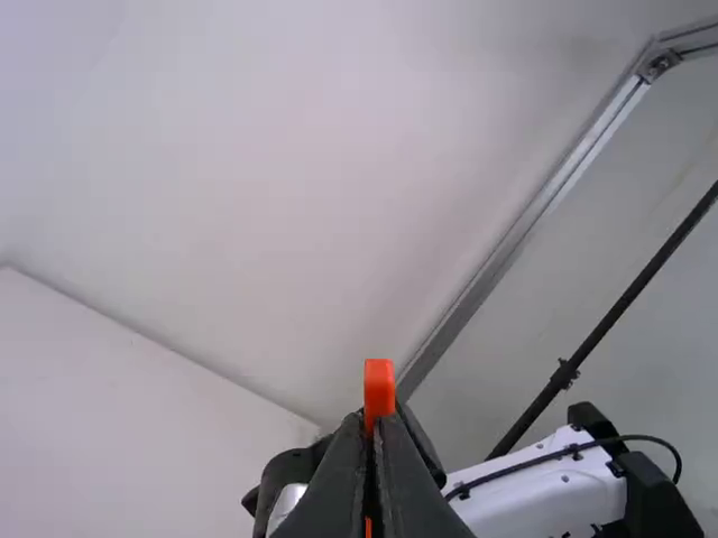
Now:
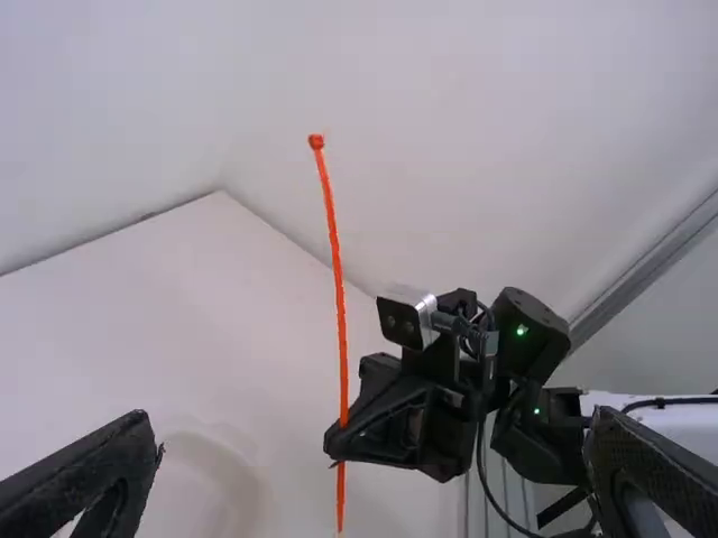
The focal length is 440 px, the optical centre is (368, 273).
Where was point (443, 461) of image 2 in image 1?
moved
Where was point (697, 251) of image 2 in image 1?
[501, 287]
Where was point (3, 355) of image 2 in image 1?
out of view
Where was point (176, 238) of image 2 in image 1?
out of view
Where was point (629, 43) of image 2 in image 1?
[419, 111]
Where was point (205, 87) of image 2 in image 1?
out of view
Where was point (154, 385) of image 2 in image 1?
out of view
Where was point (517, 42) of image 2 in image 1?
[323, 108]
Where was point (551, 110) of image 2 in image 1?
[362, 170]
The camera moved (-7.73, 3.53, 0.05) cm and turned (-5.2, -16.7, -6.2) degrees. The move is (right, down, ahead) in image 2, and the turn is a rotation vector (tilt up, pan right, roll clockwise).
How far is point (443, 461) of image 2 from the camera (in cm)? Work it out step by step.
In image 1: it moved, so can't triangulate
Depth by eye ≈ 31.4 cm
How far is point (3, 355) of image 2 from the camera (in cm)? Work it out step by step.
In image 1: out of view, so can't triangulate
Depth by eye ≈ 44.5 cm
